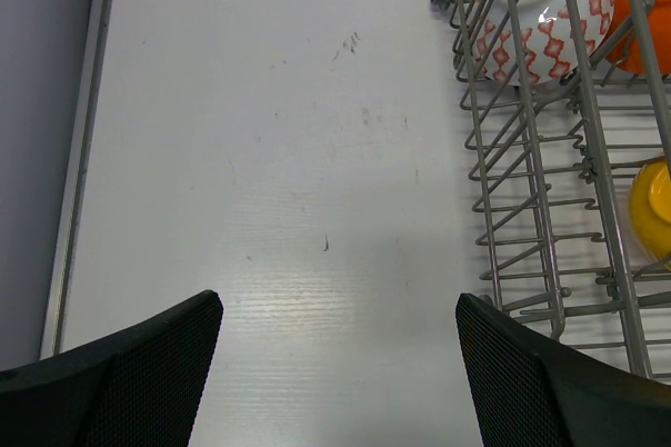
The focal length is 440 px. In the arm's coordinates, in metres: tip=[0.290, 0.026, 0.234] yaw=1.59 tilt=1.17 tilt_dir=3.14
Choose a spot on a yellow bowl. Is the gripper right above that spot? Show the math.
Yellow bowl: at (652, 207)
Where the gripper would land: (334, 346)
Offset right in the image ≈ 0.234 m
Offset up in the image ≈ 0.099 m
Image right, in the arm's axes = (cos(yaw), sin(yaw)) = (cos(1.59), sin(1.59)) = (-0.019, 1.000)
Image up, in the arm's axes = (-sin(yaw), cos(yaw)) = (-1.000, -0.019)
Move = offset right × image right + offset up × image up = 0.234 × (-0.019, 1.000) + 0.099 × (-1.000, -0.019) = (-0.103, 0.232) m
Goal = tip + move = (0.290, 0.026) + (-0.103, 0.232) = (0.187, 0.258) m
Length of the move = √((-0.103)² + 0.232²) = 0.254 m
Lined up (within 0.02 m)? 0.254 ≥ 0.02, so no
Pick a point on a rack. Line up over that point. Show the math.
Rack: at (559, 149)
Where the gripper would land: (334, 346)
Offset right in the image ≈ 0.213 m
Offset up in the image ≈ 0.190 m
Image right, in the arm's axes = (cos(yaw), sin(yaw)) = (cos(1.59), sin(1.59)) = (-0.019, 1.000)
Image up, in the arm's axes = (-sin(yaw), cos(yaw)) = (-1.000, -0.019)
Move = offset right × image right + offset up × image up = 0.213 × (-0.019, 1.000) + 0.190 × (-1.000, -0.019) = (-0.194, 0.209) m
Goal = tip + move = (0.290, 0.026) + (-0.194, 0.209) = (0.096, 0.235) m
Length of the move = √((-0.194)² + 0.209²) = 0.285 m
Lined up before moving (within 0.02 m)? 0.285 ≥ 0.02, so no
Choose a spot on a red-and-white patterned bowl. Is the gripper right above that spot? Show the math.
Red-and-white patterned bowl: at (544, 18)
Where the gripper would land: (334, 346)
Offset right in the image ≈ 0.154 m
Offset up in the image ≈ 0.239 m
Image right, in the arm's axes = (cos(yaw), sin(yaw)) = (cos(1.59), sin(1.59)) = (-0.019, 1.000)
Image up, in the arm's axes = (-sin(yaw), cos(yaw)) = (-1.000, -0.019)
Move = offset right × image right + offset up × image up = 0.154 × (-0.019, 1.000) + 0.239 × (-1.000, -0.019) = (-0.242, 0.149) m
Goal = tip + move = (0.290, 0.026) + (-0.242, 0.149) = (0.048, 0.175) m
Length of the move = √((-0.242)² + 0.149²) = 0.284 m
Lined up (within 0.02 m)? 0.284 ≥ 0.02, so no
